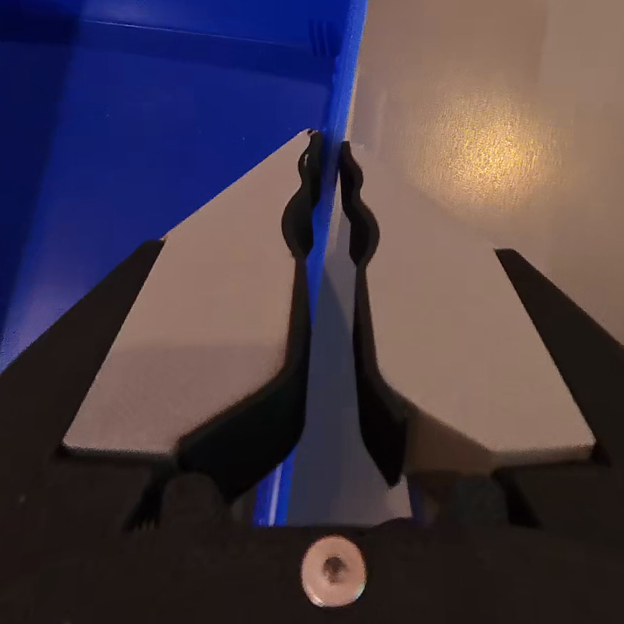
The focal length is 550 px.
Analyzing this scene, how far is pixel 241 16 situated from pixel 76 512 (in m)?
0.21

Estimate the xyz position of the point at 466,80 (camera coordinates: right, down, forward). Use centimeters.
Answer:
(7.0, -10.6, 23.0)

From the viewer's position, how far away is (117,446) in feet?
0.23

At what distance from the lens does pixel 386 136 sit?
23.6 cm

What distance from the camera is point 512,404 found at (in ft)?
0.24

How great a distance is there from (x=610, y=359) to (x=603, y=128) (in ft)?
0.63

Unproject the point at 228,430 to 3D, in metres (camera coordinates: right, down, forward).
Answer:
(-0.010, 0.013, 0.071)

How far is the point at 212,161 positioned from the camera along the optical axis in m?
0.24

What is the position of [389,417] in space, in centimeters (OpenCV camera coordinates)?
(1.0, 1.2, 7.5)

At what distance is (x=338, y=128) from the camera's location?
5.38 inches

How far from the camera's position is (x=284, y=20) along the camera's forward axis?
0.21 metres

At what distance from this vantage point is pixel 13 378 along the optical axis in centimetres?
7.7

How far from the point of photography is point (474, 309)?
3.29 inches

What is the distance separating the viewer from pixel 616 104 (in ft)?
0.73
